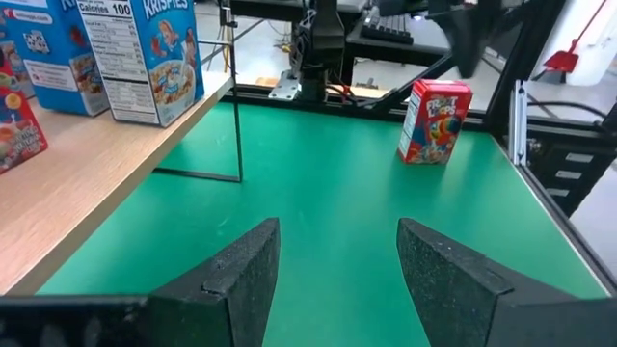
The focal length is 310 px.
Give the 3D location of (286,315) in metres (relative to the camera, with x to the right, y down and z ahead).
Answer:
(-0.022, 0.123, 0.275)

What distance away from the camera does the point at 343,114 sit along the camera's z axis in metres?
0.62

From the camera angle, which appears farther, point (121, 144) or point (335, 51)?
point (335, 51)

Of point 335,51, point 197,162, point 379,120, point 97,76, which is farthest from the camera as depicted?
point 379,120

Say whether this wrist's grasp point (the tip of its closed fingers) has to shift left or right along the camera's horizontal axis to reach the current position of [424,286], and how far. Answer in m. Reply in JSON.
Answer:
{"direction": "right", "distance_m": 0.021}

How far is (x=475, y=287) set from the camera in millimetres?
63

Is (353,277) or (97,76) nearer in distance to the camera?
(97,76)

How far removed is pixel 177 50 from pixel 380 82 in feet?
7.00

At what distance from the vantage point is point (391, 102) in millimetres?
601

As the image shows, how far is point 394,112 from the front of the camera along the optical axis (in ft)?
2.01

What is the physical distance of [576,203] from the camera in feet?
2.12

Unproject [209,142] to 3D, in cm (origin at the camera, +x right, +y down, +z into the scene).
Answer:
(-16.4, -5.6, 50.5)

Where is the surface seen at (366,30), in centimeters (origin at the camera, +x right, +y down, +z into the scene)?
(16.6, -43.6, 92.8)

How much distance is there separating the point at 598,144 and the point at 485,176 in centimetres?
30.0

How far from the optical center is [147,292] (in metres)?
0.28

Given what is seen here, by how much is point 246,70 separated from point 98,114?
297.0 cm

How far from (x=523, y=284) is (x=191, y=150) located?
48.0cm

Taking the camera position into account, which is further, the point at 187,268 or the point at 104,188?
the point at 187,268

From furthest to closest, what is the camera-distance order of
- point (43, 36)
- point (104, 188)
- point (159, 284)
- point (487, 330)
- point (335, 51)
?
point (335, 51)
point (159, 284)
point (43, 36)
point (104, 188)
point (487, 330)

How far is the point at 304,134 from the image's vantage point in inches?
21.56

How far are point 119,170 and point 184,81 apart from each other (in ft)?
0.31

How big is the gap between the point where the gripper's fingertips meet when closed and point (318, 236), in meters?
0.25

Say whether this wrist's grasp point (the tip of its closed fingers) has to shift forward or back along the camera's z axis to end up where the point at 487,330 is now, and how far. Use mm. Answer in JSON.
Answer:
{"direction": "back", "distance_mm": 49}

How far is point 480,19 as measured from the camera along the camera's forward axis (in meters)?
0.30

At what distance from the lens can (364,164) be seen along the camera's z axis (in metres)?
0.48

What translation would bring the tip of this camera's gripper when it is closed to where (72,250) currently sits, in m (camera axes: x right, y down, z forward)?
(-0.125, 0.016, 0.039)

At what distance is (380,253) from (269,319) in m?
0.14
